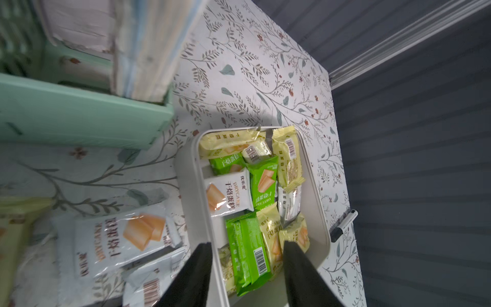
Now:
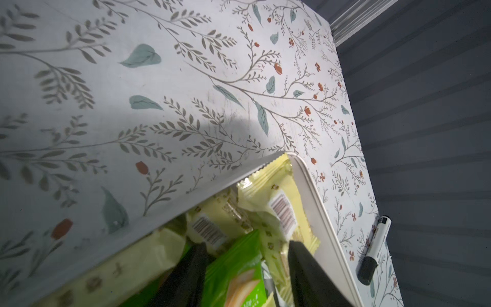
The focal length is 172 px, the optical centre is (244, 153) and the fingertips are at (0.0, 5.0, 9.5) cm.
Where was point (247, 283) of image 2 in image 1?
[270, 179]
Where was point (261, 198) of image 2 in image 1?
[281, 139]
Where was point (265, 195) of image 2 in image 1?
[283, 138]
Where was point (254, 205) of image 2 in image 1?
[278, 140]
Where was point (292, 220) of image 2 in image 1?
[293, 152]
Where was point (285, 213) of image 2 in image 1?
[291, 147]
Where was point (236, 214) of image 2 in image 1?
[267, 149]
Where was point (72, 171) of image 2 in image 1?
[200, 111]
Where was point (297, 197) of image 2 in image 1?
[297, 145]
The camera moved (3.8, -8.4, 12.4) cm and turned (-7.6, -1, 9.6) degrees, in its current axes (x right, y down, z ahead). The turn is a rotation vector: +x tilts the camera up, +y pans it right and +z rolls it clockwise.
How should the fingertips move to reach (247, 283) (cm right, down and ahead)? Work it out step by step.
In image 1: (270, 179)
Lens distortion: small
Without the rotation = (270, 179) rotated by (7.6, 1, -9.6) degrees = (275, 151)
Shift in y = 151 − 283 = -132 px
Pixels from centre = 151 − 153 = -2 px
Depth = (focal length × move down − pixels from centre × move ahead) ÷ shift = (172 × (-8.4) − (-2) × 12.4) ÷ (-132) = (-1444.8 − (-24.8)) ÷ (-132) = -1420 ÷ (-132) = 10.8 cm
Right of the camera ≈ 0.2 cm
Down from the camera ≈ 7.7 cm
From the fingertips = (right, down, depth) − fingertips = (0.2, 7.7, 10.8) − (0.0, 5.0, 9.5) = (0.2, 2.7, 1.3) cm
Between the fingers? no
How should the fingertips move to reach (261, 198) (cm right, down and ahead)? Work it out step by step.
In image 1: (281, 139)
Lens distortion: small
Without the rotation = (281, 139) rotated by (7.6, 1, -9.6) degrees = (280, 109)
Shift in y = 109 − 198 = -89 px
Pixels from centre = 109 − 153 = -44 px
Depth = (focal length × move down − pixels from centre × move ahead) ÷ shift = (172 × (-8.4) − (-44) × 12.4) ÷ (-89) = (-1444.8 − (-545.6)) ÷ (-89) = -899.2 ÷ (-89) = 10.1 cm
Right of the camera = (x − centre x) × depth ÷ focal length = (261 − 244) × 10.1 ÷ 172 = 1.0 cm
Down from the camera = (y − centre y) × depth ÷ focal length = (198 − 153) × 10.1 ÷ 172 = 2.6 cm
From the fingertips = (right, down, depth) − fingertips = (1.0, 2.6, 10.1) − (0.0, 5.0, 9.5) = (1.0, -2.4, 0.6) cm
Between the fingers? no
